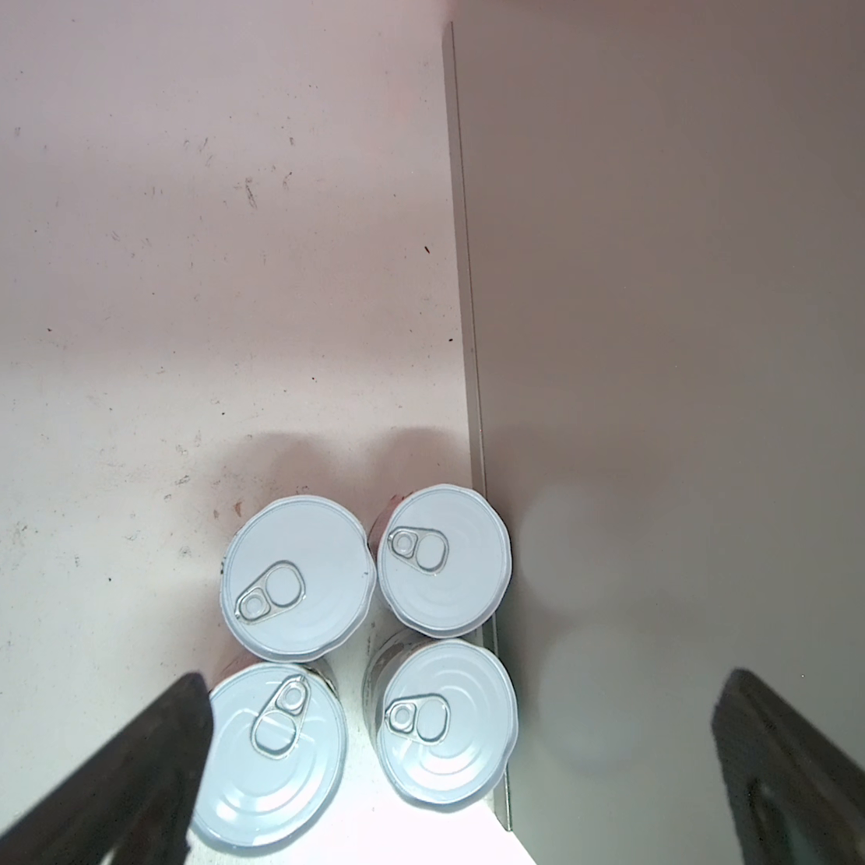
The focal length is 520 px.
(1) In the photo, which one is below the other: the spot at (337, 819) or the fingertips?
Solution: The spot at (337, 819) appears below the fingertips in the photo.
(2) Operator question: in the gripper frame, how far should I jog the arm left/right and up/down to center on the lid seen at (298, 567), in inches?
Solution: Shift 3.1 inches left and 3.8 inches down.
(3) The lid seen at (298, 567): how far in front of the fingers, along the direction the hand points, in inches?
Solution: 5.6 inches in the pointing direction.
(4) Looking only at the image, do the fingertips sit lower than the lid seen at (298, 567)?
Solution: Yes.
